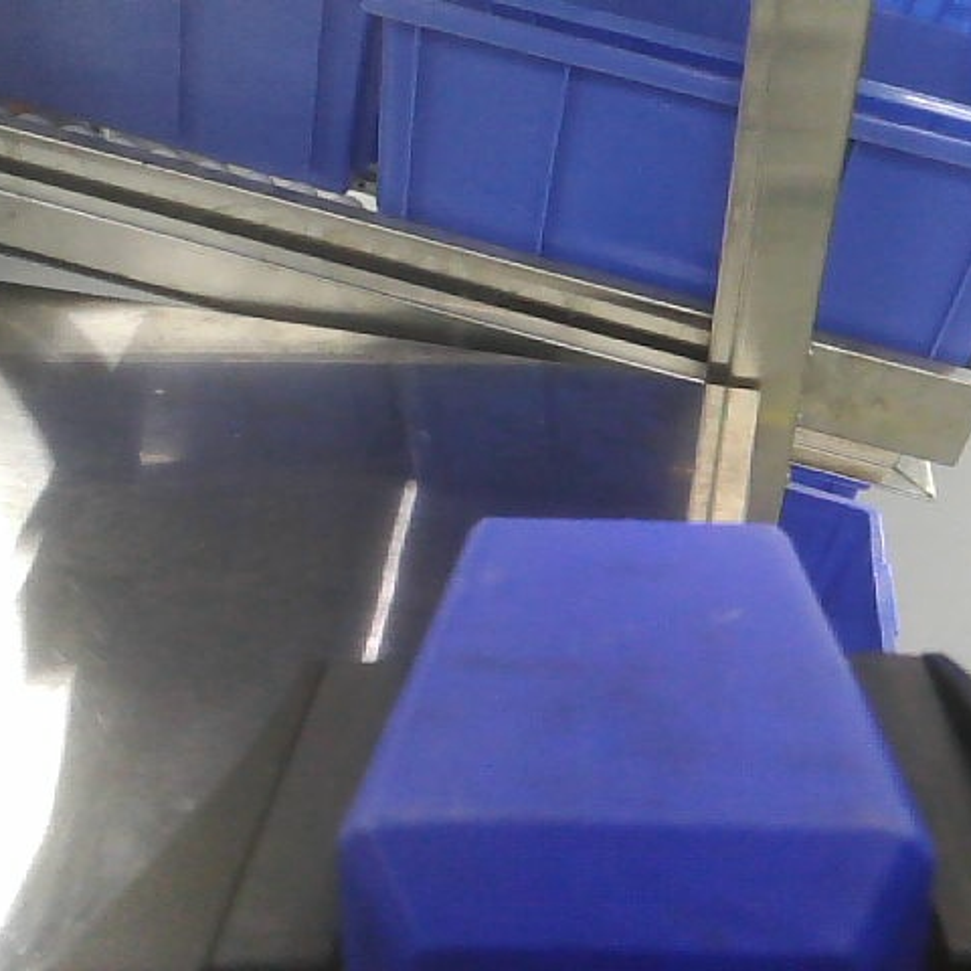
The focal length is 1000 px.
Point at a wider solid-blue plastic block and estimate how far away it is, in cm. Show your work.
Pixel: (632, 769)
Edges: (381, 745), (883, 745)
Size in the image = 883 - 381 = 502 px
Real size ≈ 3.9 cm
Depth = focal length × real size / size in the image = 1000 × 3.9 / 502 = 7.8 cm
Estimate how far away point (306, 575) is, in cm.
46.4
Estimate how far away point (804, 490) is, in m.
1.22
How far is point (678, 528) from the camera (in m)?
0.11
